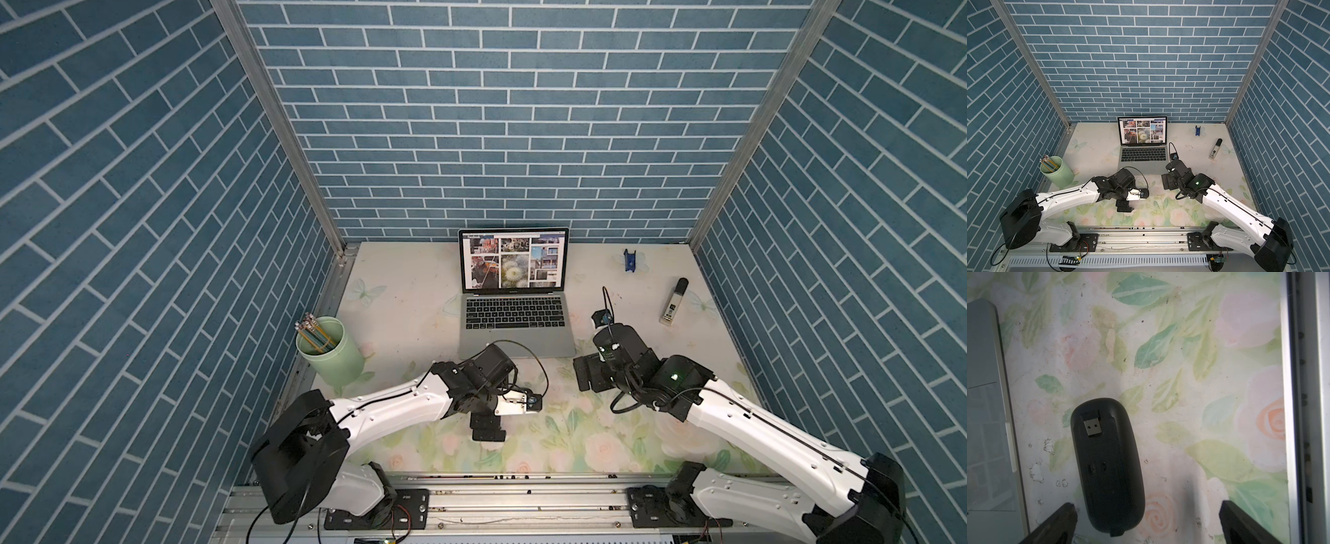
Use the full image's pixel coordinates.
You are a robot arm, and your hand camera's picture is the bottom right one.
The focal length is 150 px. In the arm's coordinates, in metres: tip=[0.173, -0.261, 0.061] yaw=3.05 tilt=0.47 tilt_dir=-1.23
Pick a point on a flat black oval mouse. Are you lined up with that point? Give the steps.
Flat black oval mouse: pixel (1110, 472)
Where the gripper would land: (1159, 471)
Error right in the picture ~ -0.037 m
Error up in the picture ~ 0.008 m
Picture right, in the arm's axes = (cos(yaw), sin(yaw)) = (cos(3.05), sin(3.05)) = (-0.996, 0.091)
Picture up, in the arm's axes = (-sin(yaw), cos(yaw)) = (-0.091, -0.996)
Move = error right * picture right + error up * picture up = -0.037 * (-0.996, 0.091) + 0.008 * (-0.091, -0.996) = (0.036, -0.011) m
Goal = tip + move = (0.173, -0.261) + (0.036, -0.011) = (0.209, -0.272) m
Length of the move = sqrt(0.036**2 + (-0.011)**2) = 0.038 m
Lined up (within 0.02 m)? 0.038 >= 0.02, so no
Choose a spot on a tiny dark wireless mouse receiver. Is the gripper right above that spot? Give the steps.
Tiny dark wireless mouse receiver: pixel (1093, 427)
Where the gripper would land: (1159, 471)
Error right in the picture ~ -0.051 m
Error up in the picture ~ 0.042 m
Picture right, in the arm's axes = (cos(yaw), sin(yaw)) = (cos(3.05), sin(3.05)) = (-0.996, 0.091)
Picture up, in the arm's axes = (-sin(yaw), cos(yaw)) = (-0.091, -0.996)
Move = error right * picture right + error up * picture up = -0.051 * (-0.996, 0.091) + 0.042 * (-0.091, -0.996) = (0.047, -0.046) m
Goal = tip + move = (0.173, -0.261) + (0.047, -0.046) = (0.220, -0.307) m
Length of the move = sqrt(0.047**2 + (-0.046)**2) = 0.066 m
Lined up (within 0.02 m)? 0.066 >= 0.02, so no
